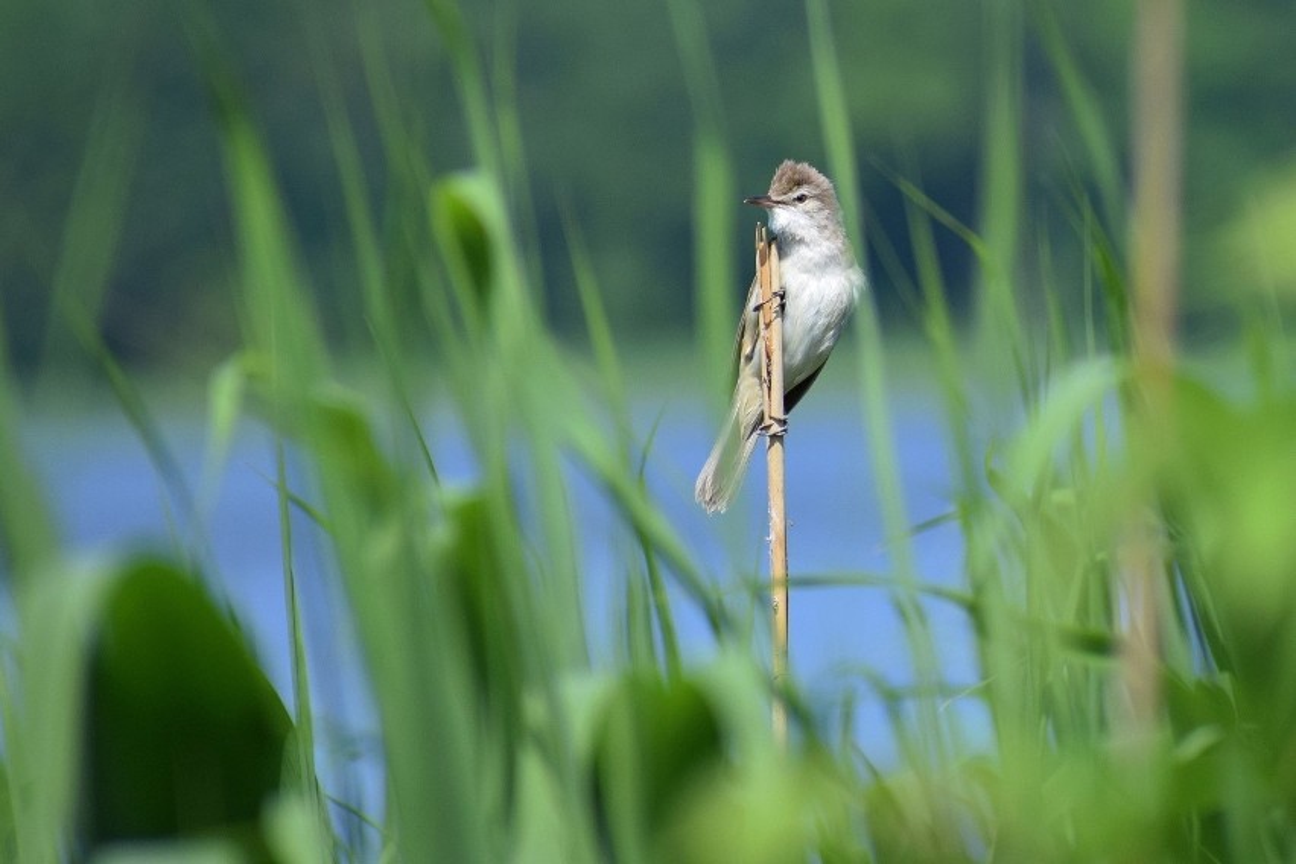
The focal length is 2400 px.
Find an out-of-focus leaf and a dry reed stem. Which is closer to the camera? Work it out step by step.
Out-of-focus leaf: at (177, 715), depth ≈ 86.9 cm
Dry reed stem: at (775, 463), depth ≈ 102.6 cm
Depths: 86.9 < 102.6
Answer: out-of-focus leaf
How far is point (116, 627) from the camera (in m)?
0.859
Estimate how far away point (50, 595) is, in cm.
83.3
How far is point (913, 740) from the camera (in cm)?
87.0
